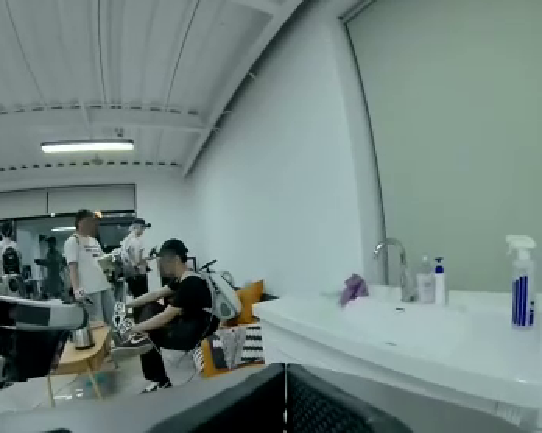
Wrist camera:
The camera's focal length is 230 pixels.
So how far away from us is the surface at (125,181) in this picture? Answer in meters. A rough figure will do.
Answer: 4.14 meters
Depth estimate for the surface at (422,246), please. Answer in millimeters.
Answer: 989 millimeters
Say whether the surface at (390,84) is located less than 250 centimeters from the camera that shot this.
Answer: yep
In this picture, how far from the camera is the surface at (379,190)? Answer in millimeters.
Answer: 1214 millimeters
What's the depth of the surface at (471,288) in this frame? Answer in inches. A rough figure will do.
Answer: 30 inches
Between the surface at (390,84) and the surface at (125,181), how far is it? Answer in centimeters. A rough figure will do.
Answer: 449 centimeters
